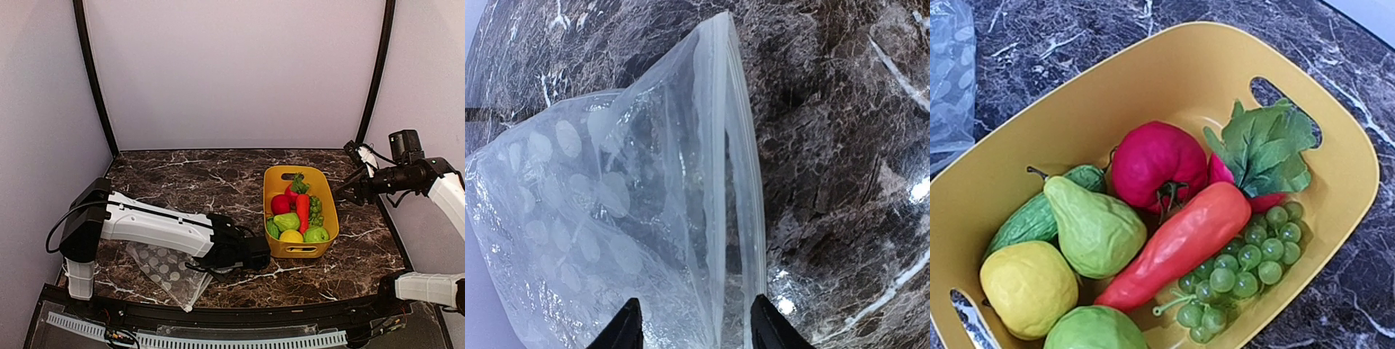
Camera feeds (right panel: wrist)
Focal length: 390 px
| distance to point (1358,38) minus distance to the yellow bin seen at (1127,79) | 154mm |
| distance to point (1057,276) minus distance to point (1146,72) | -54mm |
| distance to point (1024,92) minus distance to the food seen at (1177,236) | 149mm |
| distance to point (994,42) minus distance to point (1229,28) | 169mm |
